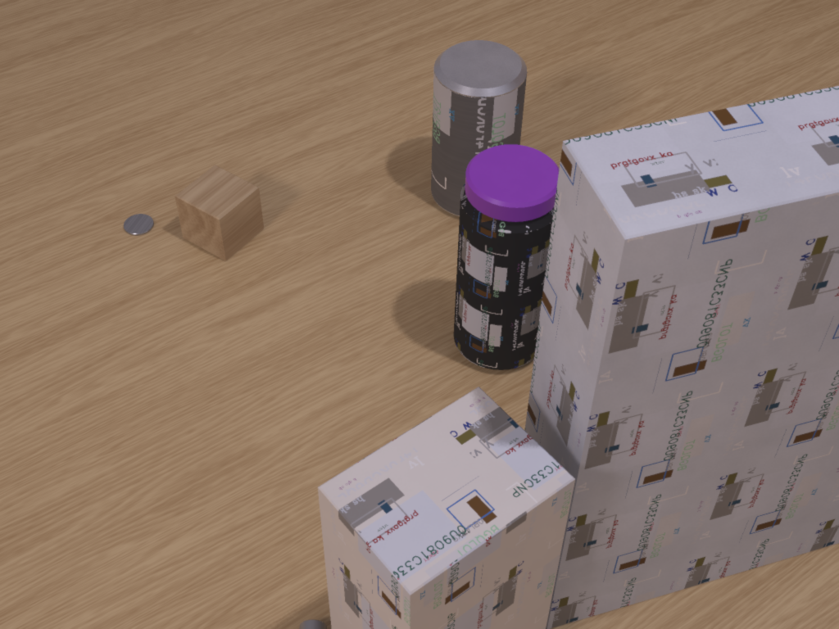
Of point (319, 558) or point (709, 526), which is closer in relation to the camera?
point (709, 526)

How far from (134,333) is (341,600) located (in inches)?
12.22

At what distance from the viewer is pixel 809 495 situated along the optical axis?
2.048ft

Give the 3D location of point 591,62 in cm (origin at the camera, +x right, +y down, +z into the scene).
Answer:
(15.3, -22.4, 101.3)

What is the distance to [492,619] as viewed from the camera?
0.548 metres

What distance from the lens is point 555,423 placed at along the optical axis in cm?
54.5

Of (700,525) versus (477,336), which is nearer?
(700,525)

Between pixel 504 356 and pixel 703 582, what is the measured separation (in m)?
0.192

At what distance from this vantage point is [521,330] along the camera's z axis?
2.424 ft

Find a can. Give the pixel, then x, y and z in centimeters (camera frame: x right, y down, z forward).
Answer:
(473, 111), at (3.7, -14.2, 79.4)

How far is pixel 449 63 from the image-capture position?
804 mm

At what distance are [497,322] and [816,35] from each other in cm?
51.6

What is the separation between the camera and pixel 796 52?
1.028 meters

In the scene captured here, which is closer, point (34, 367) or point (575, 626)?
point (575, 626)

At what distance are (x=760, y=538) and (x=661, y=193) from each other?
0.291 metres

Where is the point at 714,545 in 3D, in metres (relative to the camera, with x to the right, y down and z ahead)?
(0.164, 0.129, 0.632)

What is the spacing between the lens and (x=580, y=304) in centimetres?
47.7

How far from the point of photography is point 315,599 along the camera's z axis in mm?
656
